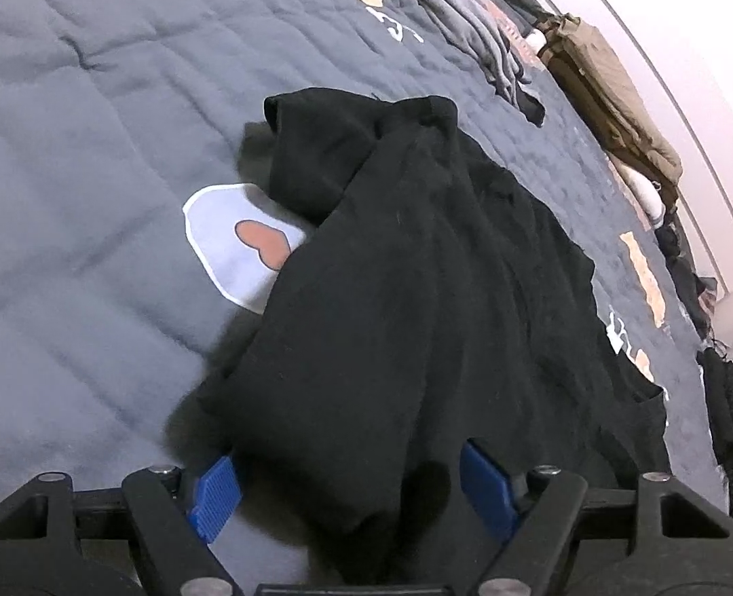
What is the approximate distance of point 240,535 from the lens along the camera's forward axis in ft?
0.455

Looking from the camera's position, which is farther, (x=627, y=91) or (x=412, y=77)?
(x=627, y=91)

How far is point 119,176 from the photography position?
16.6 centimetres

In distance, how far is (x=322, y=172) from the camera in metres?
0.220

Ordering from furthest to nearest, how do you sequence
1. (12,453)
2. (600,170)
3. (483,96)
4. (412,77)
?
(600,170), (483,96), (412,77), (12,453)

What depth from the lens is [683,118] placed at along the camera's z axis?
1442 mm

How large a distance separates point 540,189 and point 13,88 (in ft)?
1.740

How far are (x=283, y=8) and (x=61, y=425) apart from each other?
12.45 inches

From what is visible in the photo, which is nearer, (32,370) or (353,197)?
(32,370)

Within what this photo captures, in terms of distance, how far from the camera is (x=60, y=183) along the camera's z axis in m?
0.147

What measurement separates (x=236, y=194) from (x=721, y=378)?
47.80 inches

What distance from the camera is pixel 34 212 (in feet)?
0.445

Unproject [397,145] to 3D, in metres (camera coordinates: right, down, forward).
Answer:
(0.015, -0.074, 0.241)

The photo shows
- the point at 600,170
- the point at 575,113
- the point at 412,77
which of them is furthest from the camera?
the point at 575,113

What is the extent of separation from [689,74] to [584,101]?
55.5 cm

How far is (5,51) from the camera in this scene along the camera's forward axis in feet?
0.477

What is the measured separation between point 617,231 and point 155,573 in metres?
0.958

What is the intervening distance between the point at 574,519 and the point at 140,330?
0.130m

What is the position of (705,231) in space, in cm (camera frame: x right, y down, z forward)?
(127.8, -26.5, 160.4)

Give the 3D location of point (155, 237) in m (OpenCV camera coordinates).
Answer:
(-0.073, -0.022, 0.166)

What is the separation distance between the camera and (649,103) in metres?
1.458

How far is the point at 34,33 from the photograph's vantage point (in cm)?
15.8

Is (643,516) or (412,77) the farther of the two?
(412,77)
